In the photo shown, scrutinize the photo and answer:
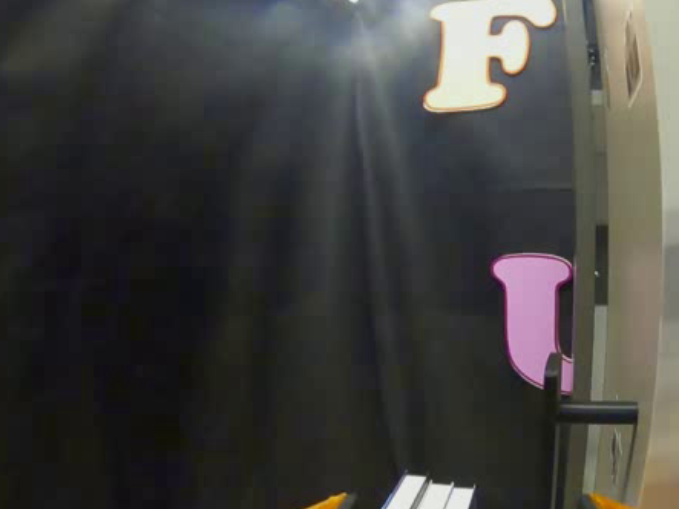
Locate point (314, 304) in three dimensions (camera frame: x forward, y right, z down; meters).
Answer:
(0.713, -0.037, 0.081)

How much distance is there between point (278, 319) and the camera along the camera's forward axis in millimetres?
742

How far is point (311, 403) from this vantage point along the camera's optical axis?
27.79 inches

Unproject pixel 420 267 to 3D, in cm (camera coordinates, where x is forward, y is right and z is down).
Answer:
(67.6, 11.3, 2.1)

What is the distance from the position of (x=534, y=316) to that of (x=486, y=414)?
0.608ft

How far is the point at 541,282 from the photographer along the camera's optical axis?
57.3cm

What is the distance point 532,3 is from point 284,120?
0.423m

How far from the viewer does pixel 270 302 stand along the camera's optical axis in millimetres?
743

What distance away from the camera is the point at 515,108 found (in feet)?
1.926

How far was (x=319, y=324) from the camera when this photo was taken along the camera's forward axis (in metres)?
0.709

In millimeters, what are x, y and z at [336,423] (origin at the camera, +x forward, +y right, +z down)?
(690, -14, 282)

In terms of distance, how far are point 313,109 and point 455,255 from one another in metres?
0.355

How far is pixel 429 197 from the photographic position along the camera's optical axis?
2.173 feet

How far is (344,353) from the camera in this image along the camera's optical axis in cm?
69.5

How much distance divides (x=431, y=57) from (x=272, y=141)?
27.9cm

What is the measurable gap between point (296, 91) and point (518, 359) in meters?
0.582

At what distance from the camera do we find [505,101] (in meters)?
0.594

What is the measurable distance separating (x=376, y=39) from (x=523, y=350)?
22.37 inches
